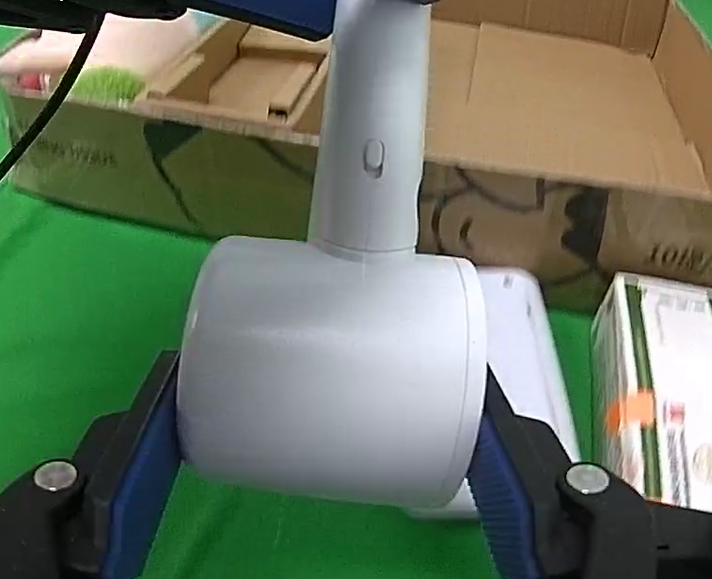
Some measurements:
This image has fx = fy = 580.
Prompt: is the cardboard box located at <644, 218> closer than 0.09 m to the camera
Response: no

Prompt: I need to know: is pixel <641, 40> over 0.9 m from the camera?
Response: no

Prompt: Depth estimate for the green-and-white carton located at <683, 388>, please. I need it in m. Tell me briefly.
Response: Roughly 0.182 m from the viewpoint.

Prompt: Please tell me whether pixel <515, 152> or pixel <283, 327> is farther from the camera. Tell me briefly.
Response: Pixel <515, 152> sits farther back.

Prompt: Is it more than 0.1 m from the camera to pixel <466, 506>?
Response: yes

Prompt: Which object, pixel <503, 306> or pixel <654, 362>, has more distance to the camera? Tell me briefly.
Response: Pixel <503, 306>, by depth.

